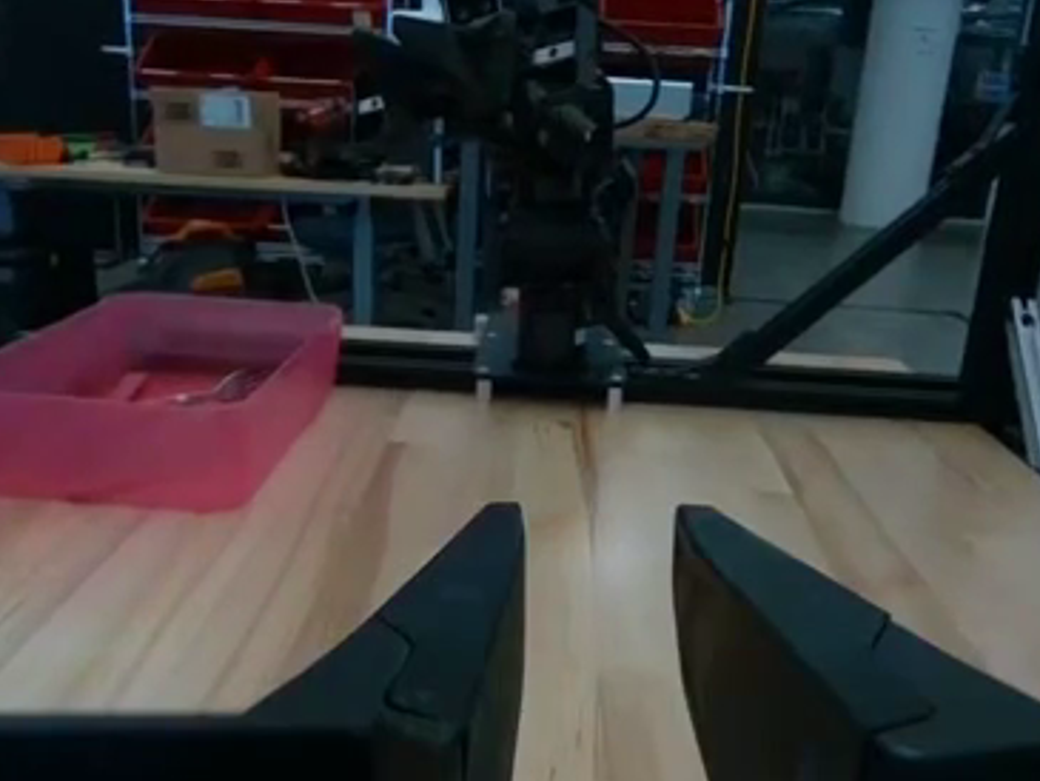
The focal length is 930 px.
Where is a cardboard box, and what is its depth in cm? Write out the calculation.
Position in the image: (212, 132)
Opposite edges: (153, 129), (281, 134)
Apparent size = sqrt((281 - 153)**2 + (134 - 129)**2) = 128 px
Physical size ~ 36.0 cm
Depth = focal length * physical size / apparent size = 930 * 36.0 / 128 = 261.6 cm
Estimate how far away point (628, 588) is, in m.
0.48
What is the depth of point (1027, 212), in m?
0.70
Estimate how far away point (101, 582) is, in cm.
45.8
